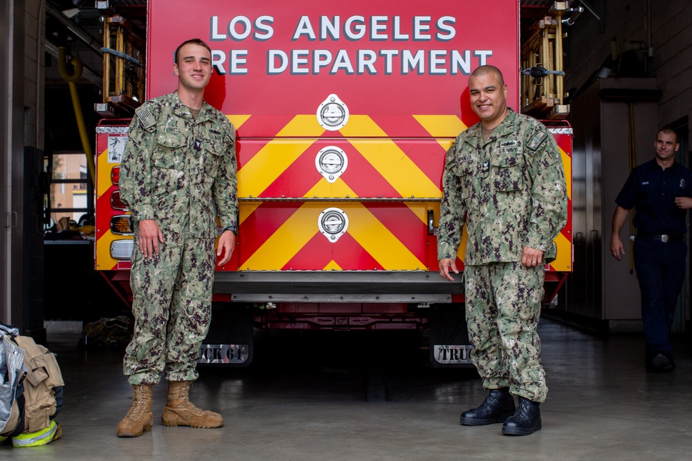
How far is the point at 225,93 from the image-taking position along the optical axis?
496 cm

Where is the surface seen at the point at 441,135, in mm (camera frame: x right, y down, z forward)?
(561, -559, 4902)

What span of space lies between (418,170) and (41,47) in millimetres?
6140

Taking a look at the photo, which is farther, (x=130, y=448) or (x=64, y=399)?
(x=64, y=399)

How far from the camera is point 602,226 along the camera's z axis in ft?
33.8

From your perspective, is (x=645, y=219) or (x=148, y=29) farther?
(x=645, y=219)

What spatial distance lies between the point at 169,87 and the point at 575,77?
11.2 meters

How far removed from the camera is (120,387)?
6.09m

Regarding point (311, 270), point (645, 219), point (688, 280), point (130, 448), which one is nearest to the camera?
point (130, 448)

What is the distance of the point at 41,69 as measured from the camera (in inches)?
365

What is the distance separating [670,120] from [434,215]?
590cm

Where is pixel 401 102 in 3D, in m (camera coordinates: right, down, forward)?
(0.33, -0.76, 4.96)

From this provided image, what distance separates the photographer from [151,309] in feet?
14.4

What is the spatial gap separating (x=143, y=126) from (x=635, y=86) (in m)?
7.43

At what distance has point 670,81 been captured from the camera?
31.8 ft

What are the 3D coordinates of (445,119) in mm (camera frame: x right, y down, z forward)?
(589, -656, 4938)

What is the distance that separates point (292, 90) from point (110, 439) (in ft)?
7.22

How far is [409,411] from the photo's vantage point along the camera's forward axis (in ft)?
16.4

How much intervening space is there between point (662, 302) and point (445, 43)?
10.4 feet

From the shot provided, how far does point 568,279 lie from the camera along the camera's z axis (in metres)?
12.3

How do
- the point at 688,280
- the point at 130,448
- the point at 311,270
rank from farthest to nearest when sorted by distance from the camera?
the point at 688,280
the point at 311,270
the point at 130,448

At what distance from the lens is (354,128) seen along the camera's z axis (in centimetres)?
489
